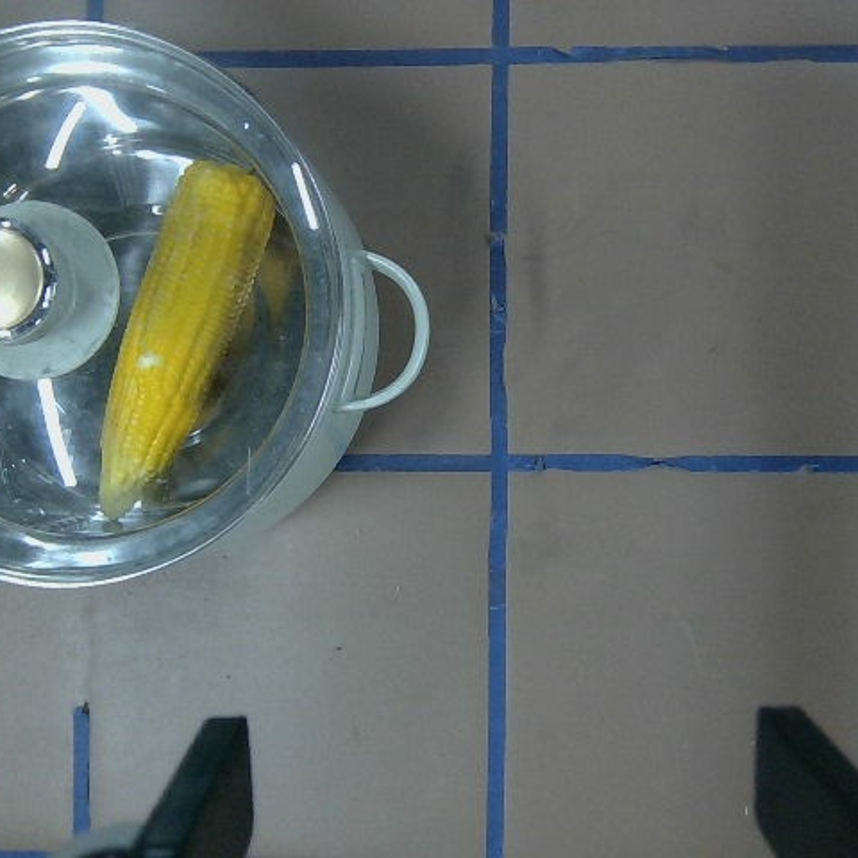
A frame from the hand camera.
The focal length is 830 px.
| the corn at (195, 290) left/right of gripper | Left |
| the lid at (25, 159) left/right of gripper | Left |
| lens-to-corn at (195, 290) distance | 396mm |
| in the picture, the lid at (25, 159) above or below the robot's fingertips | Above |
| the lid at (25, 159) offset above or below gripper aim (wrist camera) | 163mm up |
